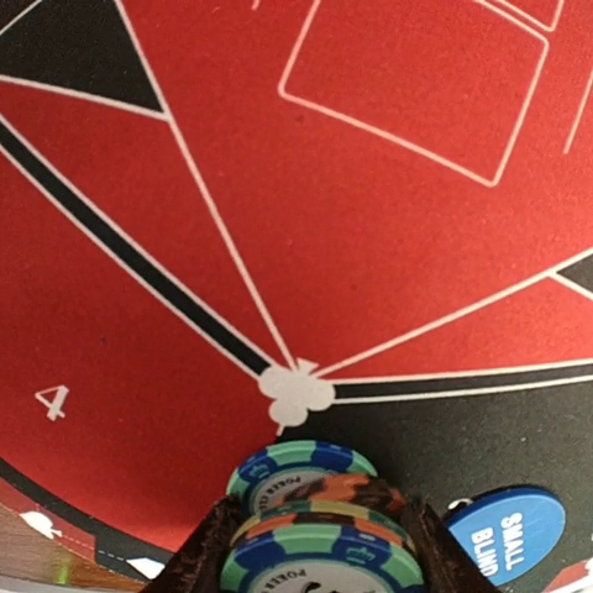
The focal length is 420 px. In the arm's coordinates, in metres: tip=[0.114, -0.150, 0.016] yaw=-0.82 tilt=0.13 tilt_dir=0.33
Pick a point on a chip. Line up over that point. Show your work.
Chip: at (285, 466)
Going straight down, the gripper lands at: (320, 500)
Error right in the picture ≈ -0.008 m
Error up in the picture ≈ 0.016 m
Picture right, in the arm's axes = (cos(yaw), sin(yaw)) = (cos(-0.82), sin(-0.82)) = (0.682, -0.731)
Picture up, in the arm's axes = (-sin(yaw), cos(yaw)) = (0.731, 0.682)
Move = error right × picture right + error up × picture up = -0.008 × (0.682, -0.731) + 0.016 × (0.731, 0.682) = (0.006, 0.017) m
Target = tip + move = (0.114, -0.150) + (0.006, 0.017) = (0.120, -0.133) m
Distance to move = √(0.006² + 0.017²) = 0.018 m
Lined up before moving (within 0.02 m)? 0.018 < 0.02, so yes
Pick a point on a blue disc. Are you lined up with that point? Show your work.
Blue disc: at (510, 528)
Going straight down, the gripper lands at: (320, 500)
Error right in the picture ≈ 0.057 m
Error up in the picture ≈ -0.018 m
Picture right, in the arm's axes = (cos(yaw), sin(yaw)) = (cos(-0.82), sin(-0.82)) = (0.682, -0.731)
Picture up, in the arm's axes = (-sin(yaw), cos(yaw)) = (0.731, 0.682)
Move = error right × picture right + error up × picture up = 0.057 × (0.682, -0.731) + (-0.018) × (0.731, 0.682) = (0.026, -0.054) m
Target = tip + move = (0.114, -0.150) + (0.026, -0.054) = (0.140, -0.204) m
Distance to move = √(0.026² + (-0.054)²) = 0.060 m
Lined up (within 0.02 m)? 0.060 ≥ 0.02, so no
